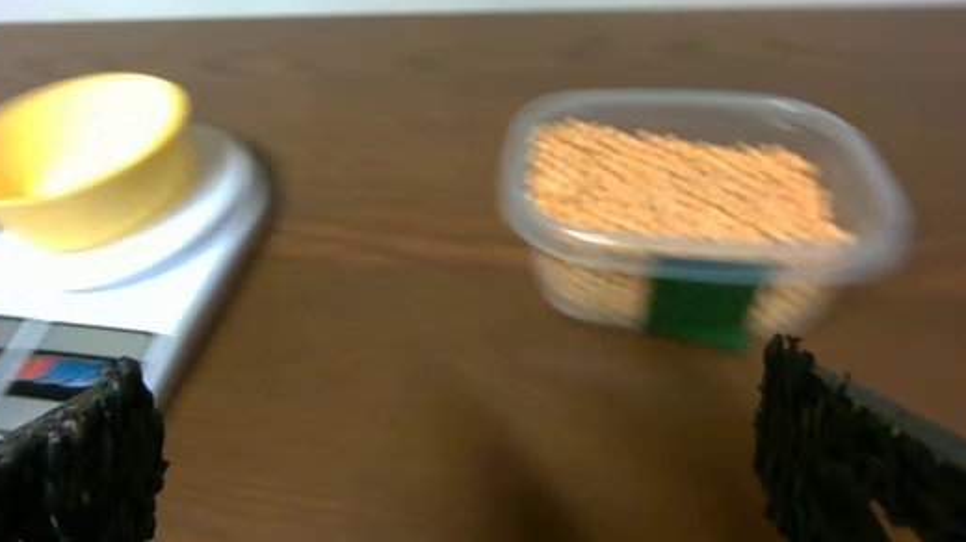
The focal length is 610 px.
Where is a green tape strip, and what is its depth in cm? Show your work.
Position in the image: (699, 310)
Endpoints: (651, 293), (750, 308)
Span in pixels = sqrt((750 - 651)^2 + (308 - 293)^2) = 100 px
Physical span: about 4.1 cm
Distance = focal length * physical span / span in pixels = 610 * 4.1 / 100 = 25.0 cm
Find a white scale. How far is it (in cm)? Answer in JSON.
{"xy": [6, 338], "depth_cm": 29.6}
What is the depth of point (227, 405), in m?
0.279
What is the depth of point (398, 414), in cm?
26.7
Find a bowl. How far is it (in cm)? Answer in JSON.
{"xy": [64, 167], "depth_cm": 36.0}
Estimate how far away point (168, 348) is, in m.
0.281
